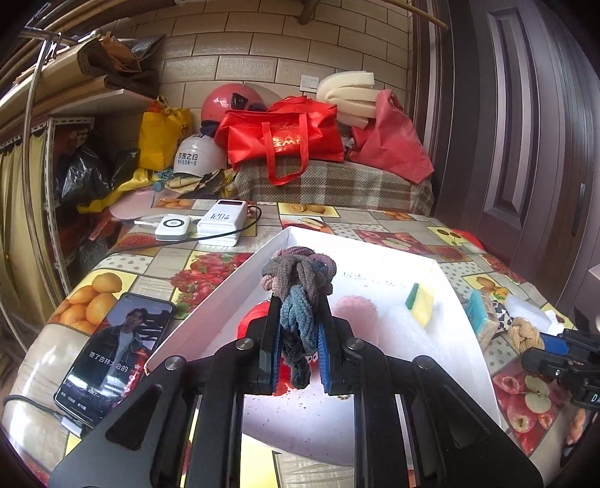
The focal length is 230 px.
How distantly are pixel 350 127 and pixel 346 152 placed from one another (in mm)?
109

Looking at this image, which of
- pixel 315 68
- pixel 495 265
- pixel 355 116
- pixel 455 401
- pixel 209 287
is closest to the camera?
pixel 455 401

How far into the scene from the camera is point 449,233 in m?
0.584

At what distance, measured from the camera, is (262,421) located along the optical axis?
126 mm

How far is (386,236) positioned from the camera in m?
0.504

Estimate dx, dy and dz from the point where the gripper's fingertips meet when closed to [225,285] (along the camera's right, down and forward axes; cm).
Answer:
(-6.8, 0.4, 8.3)

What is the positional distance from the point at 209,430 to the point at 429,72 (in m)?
1.222

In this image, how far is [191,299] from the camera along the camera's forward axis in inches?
9.37

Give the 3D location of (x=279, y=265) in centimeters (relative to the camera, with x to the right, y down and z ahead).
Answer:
(-0.9, 1.0, 11.5)

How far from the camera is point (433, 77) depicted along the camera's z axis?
2.247 feet

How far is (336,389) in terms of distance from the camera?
66 millimetres

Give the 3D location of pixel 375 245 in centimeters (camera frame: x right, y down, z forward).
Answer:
(12.0, 0.0, 34.0)

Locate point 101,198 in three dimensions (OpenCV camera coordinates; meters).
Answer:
(-0.726, -0.176, 0.615)

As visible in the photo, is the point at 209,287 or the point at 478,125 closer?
the point at 209,287

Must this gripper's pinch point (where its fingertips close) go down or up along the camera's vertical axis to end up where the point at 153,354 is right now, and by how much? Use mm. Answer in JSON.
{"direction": "down", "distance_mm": 37}

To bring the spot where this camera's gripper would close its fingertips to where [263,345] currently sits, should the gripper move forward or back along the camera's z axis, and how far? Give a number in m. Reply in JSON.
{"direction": "back", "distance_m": 0.052}

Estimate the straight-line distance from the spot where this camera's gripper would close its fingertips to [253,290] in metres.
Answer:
0.146

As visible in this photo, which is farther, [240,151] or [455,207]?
[455,207]

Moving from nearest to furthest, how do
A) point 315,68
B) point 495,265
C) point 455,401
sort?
point 455,401 → point 495,265 → point 315,68

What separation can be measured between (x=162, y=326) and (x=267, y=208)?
43.4 cm

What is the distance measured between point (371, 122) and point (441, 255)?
2.017 ft

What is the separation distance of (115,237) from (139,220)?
418 millimetres

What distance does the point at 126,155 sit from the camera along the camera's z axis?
643 mm

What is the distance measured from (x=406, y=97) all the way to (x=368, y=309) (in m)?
1.209

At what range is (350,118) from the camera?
77.4 centimetres

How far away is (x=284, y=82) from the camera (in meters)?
0.859

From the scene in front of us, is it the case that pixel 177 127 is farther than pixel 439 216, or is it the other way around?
pixel 439 216
